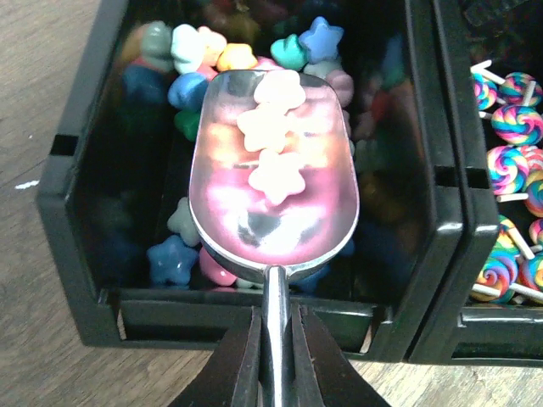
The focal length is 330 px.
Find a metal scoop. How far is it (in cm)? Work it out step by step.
Position in the image: (274, 246)
Endpoints: (199, 233), (346, 244)
Apparent size = sqrt((346 - 199)^2 + (244 - 233)^2) = 147 px
Physical size ≈ 4.4 cm
Distance = focal length * physical size / apparent size = 330 * 4.4 / 147 = 9.9 cm
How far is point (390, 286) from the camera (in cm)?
12.1
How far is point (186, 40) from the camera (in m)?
0.166
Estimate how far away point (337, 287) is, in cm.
15.9
